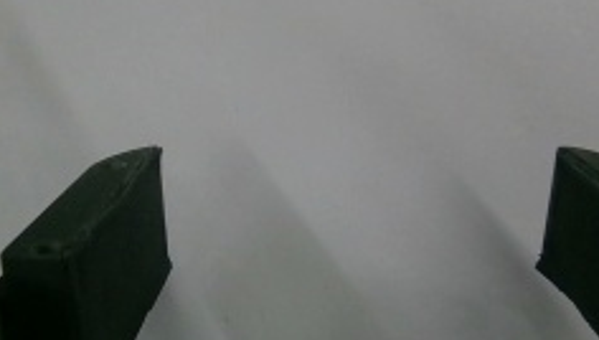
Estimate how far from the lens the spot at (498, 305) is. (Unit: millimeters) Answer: 110
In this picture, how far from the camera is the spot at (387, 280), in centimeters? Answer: 11.4
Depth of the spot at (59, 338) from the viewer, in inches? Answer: 2.6
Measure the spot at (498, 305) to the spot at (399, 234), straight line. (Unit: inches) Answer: 0.9
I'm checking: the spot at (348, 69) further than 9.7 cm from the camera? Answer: yep
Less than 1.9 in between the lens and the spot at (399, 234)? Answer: nope
